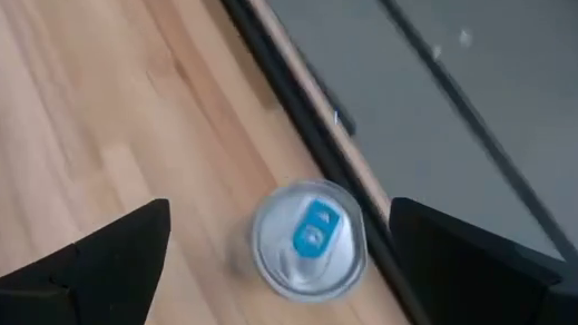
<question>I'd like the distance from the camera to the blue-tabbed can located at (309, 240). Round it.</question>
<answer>0.16 metres</answer>
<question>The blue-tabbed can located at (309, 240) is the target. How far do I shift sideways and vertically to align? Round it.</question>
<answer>right: 0.02 metres, then down: 0.04 metres</answer>
